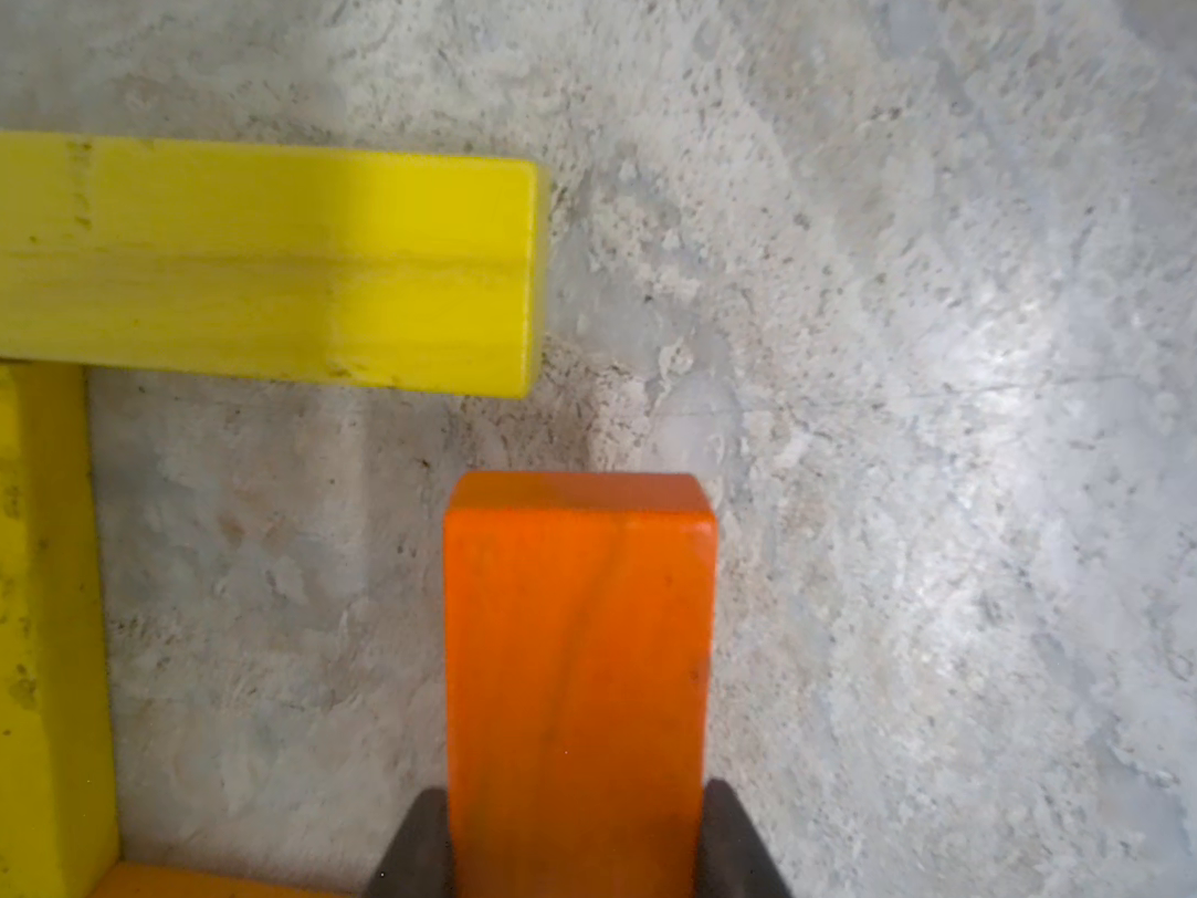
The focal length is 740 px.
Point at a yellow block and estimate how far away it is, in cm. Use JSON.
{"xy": [333, 265], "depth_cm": 9.9}
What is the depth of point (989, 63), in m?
0.099
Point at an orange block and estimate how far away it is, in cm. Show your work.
Pixel: (576, 556)
Endpoints: (449, 746), (702, 746)
Span in pixels = 702 − 449 = 253 px
True span ≈ 2.8 cm
Distance from the camera = focal length × true span / span in pixels = 740 × 2.8 / 253 = 8.2 cm
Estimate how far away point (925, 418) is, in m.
0.108
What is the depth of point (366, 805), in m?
0.127
